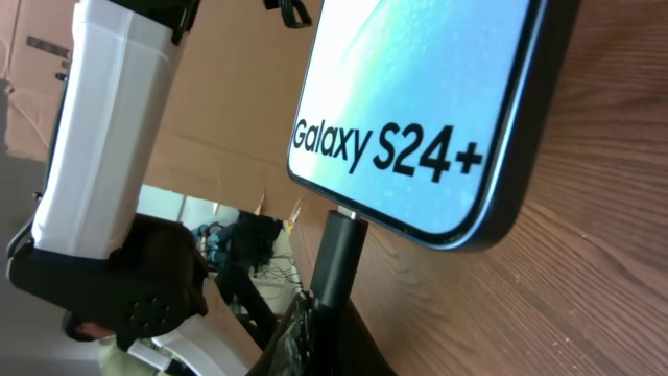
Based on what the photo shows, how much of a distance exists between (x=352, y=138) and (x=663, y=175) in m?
0.303

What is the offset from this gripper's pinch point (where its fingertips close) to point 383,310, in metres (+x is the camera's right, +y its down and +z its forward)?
(0.078, 0.149, 0.407)

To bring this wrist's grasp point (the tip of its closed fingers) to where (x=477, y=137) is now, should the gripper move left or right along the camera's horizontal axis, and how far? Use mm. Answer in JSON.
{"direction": "right", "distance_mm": 21}

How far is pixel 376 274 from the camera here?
21.31 inches

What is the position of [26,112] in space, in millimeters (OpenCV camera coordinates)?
(-628, -153, 693)

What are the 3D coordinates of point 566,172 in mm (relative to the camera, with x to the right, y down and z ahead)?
(222, -13, 317)

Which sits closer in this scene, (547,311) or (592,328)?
(592,328)

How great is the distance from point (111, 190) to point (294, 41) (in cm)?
66.9

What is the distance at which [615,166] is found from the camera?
28.2cm

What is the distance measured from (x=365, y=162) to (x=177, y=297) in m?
0.264

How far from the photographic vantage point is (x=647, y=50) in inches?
11.20

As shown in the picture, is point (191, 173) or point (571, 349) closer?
point (571, 349)

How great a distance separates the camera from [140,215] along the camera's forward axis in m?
0.320

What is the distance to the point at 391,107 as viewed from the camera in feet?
0.216

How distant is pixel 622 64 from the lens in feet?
0.981

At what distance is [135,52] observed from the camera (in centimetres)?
20.8

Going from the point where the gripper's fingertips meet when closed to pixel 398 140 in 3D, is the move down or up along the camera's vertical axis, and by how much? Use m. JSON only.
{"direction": "up", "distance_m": 0.043}

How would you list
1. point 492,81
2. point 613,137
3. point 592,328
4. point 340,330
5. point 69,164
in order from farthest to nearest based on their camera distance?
point 613,137, point 592,328, point 69,164, point 340,330, point 492,81

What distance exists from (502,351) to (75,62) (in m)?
0.418

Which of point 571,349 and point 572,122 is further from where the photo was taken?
point 572,122

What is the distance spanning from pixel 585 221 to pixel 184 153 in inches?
30.79

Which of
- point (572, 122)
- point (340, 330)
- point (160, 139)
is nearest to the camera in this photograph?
point (340, 330)

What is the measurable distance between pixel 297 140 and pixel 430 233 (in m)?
0.060

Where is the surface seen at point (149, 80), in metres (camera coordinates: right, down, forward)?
(-0.117, -0.068, 0.217)

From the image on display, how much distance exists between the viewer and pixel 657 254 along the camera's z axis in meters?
0.244

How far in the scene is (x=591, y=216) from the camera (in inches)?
11.36

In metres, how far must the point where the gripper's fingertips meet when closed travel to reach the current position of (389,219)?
0.047
